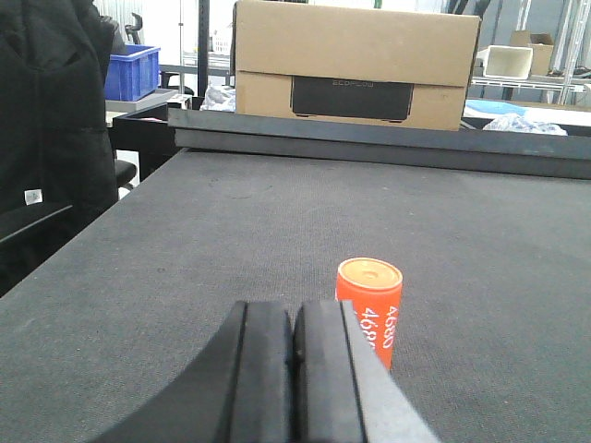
[request] What margin of depth does the dark jacket at pixel (51, 121) have over the surface at (56, 332)?
Options: 0.554m | 0.865m | 0.354m
[reply] 0.554m
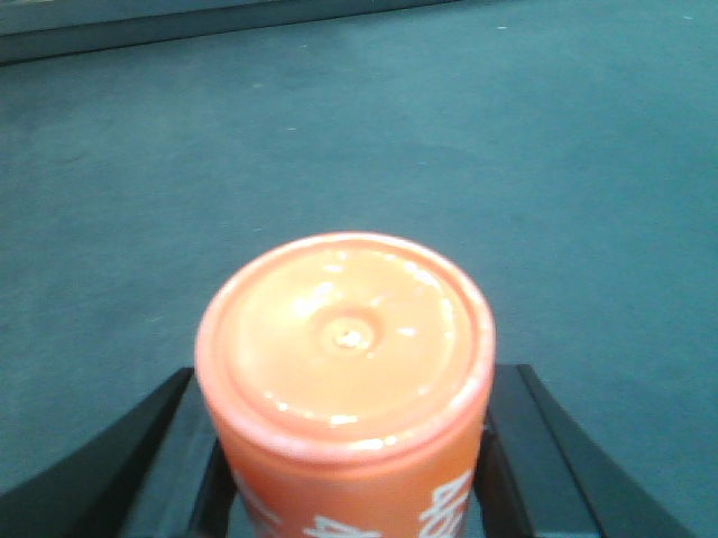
[request] What margin of depth does the surface at (136, 353) have over the orange cylinder at pixel (346, 336)?
Options: 0.365m | 0.535m
[reply] 0.365m
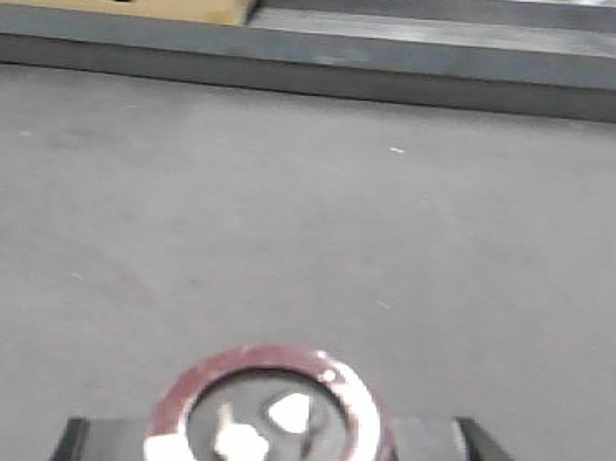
[request] What margin of depth does the surface at (537, 19) have over the dark grey mat at pixel (71, 233)?
Options: 0.169m | 0.790m | 0.366m
[reply] 0.366m
